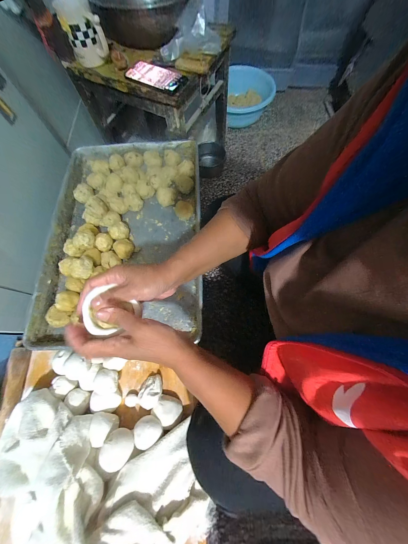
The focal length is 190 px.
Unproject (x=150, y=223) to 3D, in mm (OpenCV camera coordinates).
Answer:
(-152, -140, 536)

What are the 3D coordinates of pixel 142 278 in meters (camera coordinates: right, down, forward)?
(-0.086, 0.009, 0.262)

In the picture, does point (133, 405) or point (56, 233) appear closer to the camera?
point (133, 405)

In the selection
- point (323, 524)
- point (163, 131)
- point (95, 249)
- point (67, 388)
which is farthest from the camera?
point (163, 131)

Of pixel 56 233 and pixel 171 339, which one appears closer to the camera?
pixel 171 339

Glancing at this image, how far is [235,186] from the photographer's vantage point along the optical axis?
904 mm

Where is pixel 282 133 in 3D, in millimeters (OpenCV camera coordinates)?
(422, -747, 1011)

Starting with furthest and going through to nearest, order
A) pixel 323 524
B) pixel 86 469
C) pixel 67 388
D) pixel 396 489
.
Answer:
pixel 67 388 → pixel 86 469 → pixel 323 524 → pixel 396 489

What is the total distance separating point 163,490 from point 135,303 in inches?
12.48

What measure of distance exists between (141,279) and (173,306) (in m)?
0.214

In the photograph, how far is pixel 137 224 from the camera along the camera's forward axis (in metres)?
0.539

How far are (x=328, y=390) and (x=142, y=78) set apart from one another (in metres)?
0.759

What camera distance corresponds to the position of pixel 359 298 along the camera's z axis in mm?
163

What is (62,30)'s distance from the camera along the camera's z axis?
48.3cm

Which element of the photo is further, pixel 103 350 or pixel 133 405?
pixel 133 405

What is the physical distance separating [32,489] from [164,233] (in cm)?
56.5

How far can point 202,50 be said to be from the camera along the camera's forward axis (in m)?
0.529

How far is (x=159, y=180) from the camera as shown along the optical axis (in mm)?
524

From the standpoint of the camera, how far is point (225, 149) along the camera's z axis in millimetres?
948

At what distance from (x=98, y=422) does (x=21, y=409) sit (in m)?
0.146

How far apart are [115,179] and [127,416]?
585 mm

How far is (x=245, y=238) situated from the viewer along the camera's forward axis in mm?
318

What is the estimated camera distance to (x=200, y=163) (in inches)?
36.00
